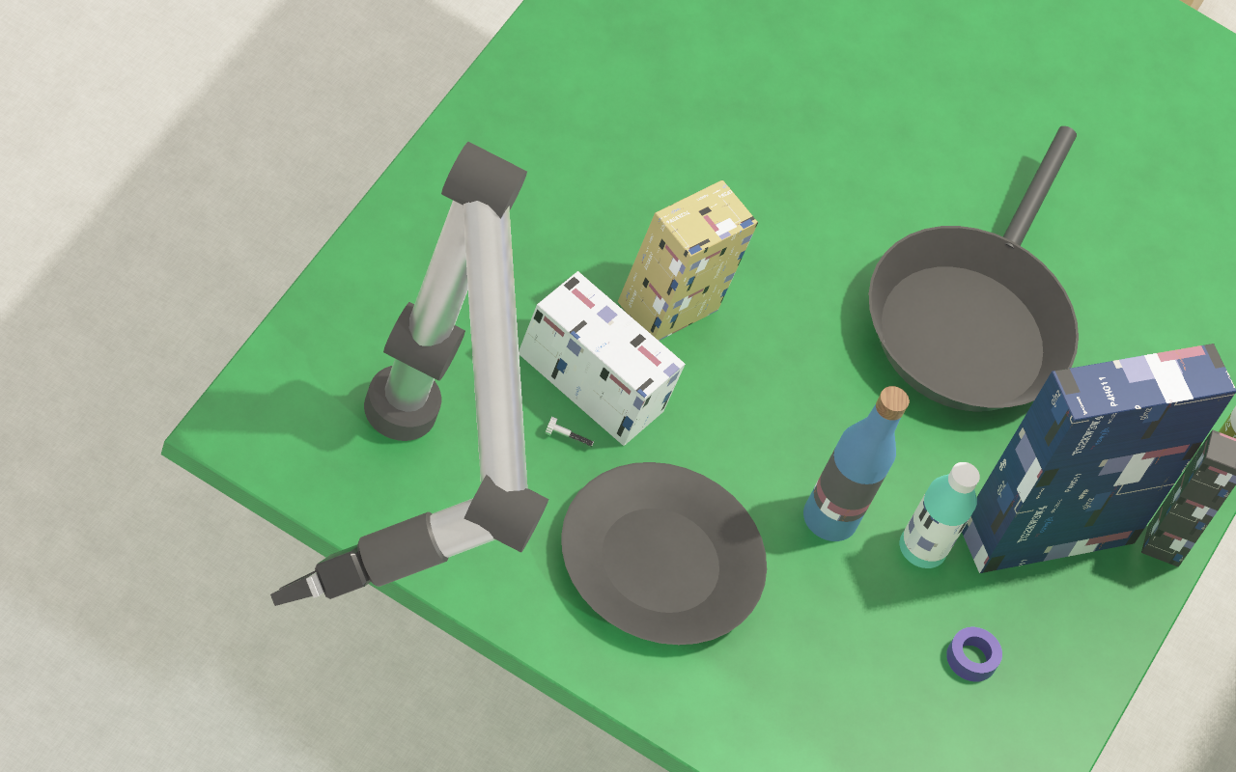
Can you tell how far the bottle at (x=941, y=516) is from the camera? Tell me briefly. Estimated at 4.00 metres.
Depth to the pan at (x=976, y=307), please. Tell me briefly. Maybe 4.28 metres.
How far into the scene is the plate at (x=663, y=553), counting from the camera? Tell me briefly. The camera is 4.01 metres from the plate at (x=663, y=553).
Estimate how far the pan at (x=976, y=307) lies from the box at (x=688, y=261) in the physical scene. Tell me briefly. 0.42 metres or so.
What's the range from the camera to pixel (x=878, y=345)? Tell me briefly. It's 4.23 metres away.
